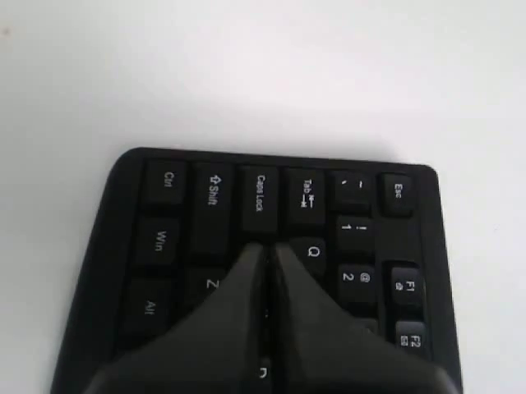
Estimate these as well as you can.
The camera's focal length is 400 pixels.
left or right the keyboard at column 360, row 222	Right
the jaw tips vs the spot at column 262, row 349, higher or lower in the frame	Higher
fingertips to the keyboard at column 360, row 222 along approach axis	4.4 centimeters
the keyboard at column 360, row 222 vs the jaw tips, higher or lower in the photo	Higher
